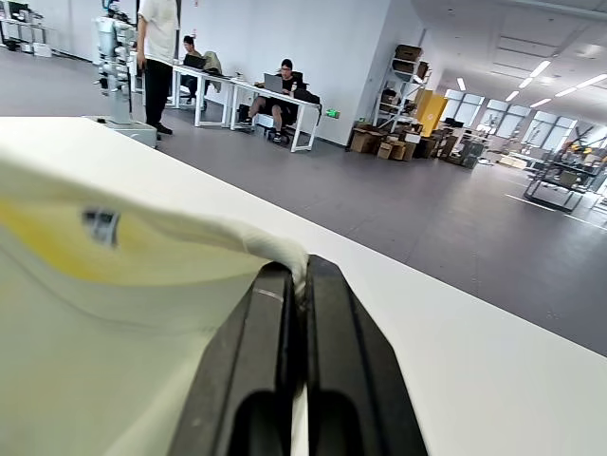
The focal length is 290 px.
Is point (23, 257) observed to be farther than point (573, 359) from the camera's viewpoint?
No

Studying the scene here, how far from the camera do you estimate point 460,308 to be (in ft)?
1.279

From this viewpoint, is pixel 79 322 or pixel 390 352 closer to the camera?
pixel 390 352

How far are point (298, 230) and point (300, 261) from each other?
398 millimetres

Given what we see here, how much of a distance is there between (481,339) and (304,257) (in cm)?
35.0

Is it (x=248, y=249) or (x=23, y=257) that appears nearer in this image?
(x=248, y=249)

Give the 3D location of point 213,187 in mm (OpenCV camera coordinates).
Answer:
(-173, -109, 560)

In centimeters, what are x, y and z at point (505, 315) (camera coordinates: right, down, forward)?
(28.1, 10.0, 39.9)

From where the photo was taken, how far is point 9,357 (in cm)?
17.3

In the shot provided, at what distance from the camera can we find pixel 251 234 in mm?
91

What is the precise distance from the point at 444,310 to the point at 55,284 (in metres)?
0.403

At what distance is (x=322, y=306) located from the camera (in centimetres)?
6.7

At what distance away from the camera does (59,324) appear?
197 millimetres

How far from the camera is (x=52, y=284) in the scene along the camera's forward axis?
7.84 inches

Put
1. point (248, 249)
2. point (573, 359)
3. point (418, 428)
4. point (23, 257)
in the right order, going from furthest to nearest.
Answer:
point (573, 359), point (23, 257), point (248, 249), point (418, 428)

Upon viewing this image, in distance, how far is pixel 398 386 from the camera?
56 mm

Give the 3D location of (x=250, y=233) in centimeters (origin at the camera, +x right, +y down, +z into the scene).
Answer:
(-1.7, -0.3, 9.1)

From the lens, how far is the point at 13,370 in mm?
169

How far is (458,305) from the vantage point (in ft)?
1.298

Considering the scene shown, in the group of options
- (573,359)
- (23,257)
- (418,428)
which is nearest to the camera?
(418,428)

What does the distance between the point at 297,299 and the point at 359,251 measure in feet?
1.310

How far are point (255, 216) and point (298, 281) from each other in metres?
0.423

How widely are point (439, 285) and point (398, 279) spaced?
0.067 m
